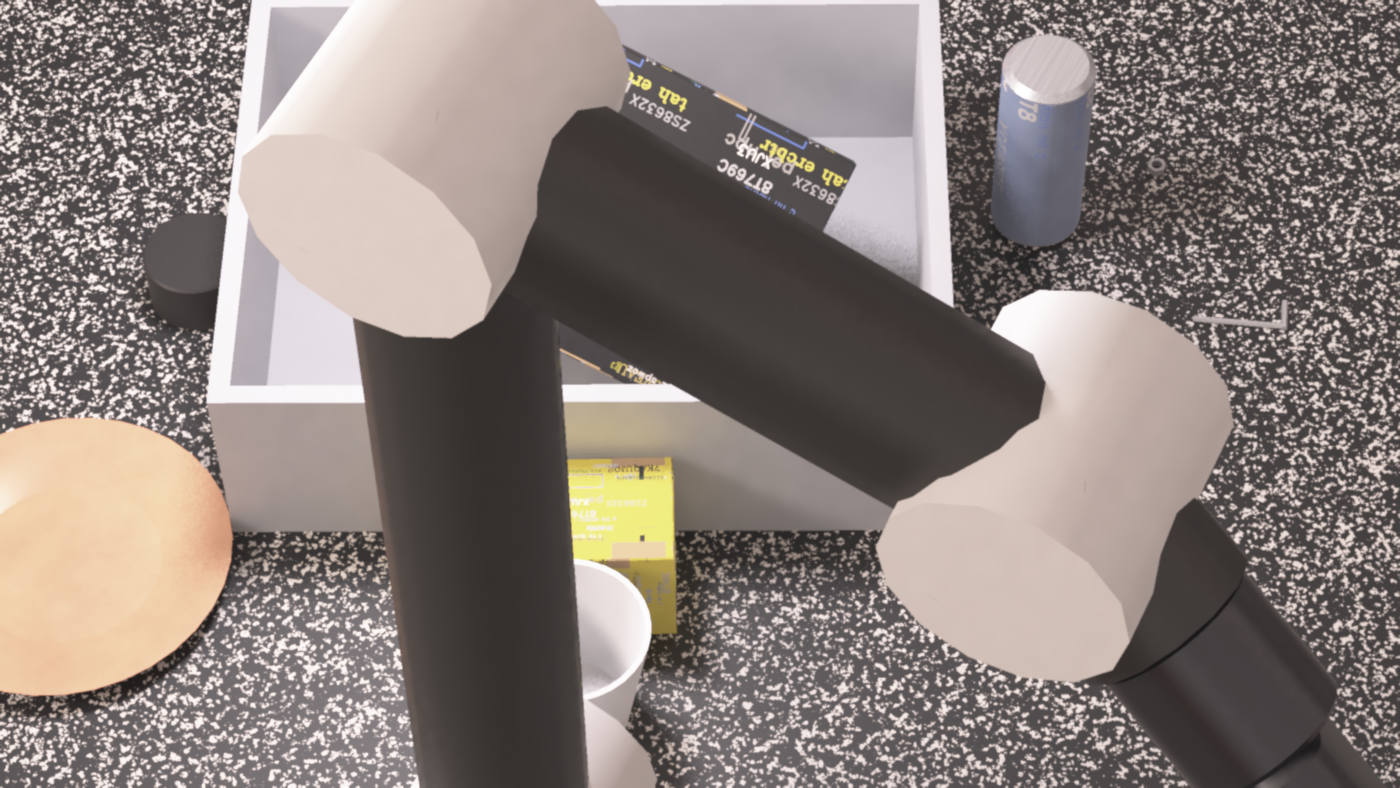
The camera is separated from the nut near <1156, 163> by 2.1 m.
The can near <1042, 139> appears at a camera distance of 2.0 m.
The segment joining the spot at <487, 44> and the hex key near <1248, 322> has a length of 0.9 m.
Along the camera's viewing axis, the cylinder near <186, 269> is 2.0 m out.
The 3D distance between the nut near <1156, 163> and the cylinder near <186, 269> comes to 0.6 m.
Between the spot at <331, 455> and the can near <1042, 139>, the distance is 0.4 m.
